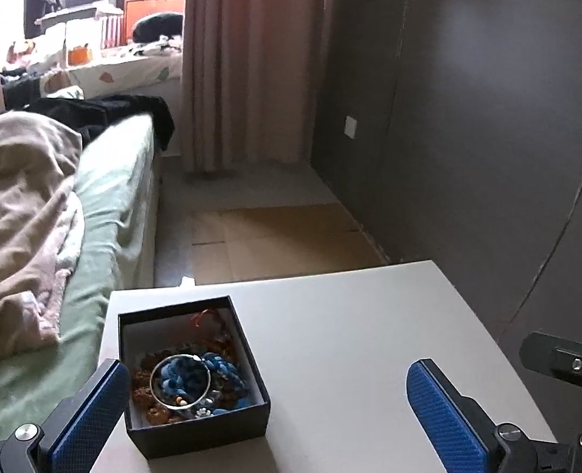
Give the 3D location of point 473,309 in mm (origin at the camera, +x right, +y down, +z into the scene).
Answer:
(483, 180, 758)

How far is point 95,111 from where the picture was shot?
2.964 ft

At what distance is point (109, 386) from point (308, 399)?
0.726 ft

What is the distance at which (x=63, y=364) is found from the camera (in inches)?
10.14

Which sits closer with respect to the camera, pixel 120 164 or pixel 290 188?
pixel 120 164

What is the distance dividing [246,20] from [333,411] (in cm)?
154.1

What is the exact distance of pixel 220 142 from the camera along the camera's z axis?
1.550m

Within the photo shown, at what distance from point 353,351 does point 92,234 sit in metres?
0.417

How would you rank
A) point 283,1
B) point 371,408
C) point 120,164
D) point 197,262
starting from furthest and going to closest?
point 283,1
point 197,262
point 120,164
point 371,408

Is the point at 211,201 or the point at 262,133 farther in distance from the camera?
the point at 262,133

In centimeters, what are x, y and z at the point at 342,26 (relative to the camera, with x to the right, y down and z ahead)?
(24.8, -96.2, 128.1)

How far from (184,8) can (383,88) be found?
890 mm

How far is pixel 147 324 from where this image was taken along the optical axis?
0.867ft

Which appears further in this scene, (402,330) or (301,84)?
(301,84)

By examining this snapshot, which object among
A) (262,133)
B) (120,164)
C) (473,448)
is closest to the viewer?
(473,448)

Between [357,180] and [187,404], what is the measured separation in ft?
4.070

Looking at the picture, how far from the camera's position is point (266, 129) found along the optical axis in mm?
1612

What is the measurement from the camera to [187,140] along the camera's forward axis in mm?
1485

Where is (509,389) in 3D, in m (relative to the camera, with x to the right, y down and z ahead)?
(0.241, 0.157, 0.272)

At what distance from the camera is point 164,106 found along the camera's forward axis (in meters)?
1.151

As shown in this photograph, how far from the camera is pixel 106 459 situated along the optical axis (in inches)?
7.33

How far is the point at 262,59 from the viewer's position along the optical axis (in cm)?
139.2

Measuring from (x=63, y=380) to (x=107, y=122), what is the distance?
0.937 meters
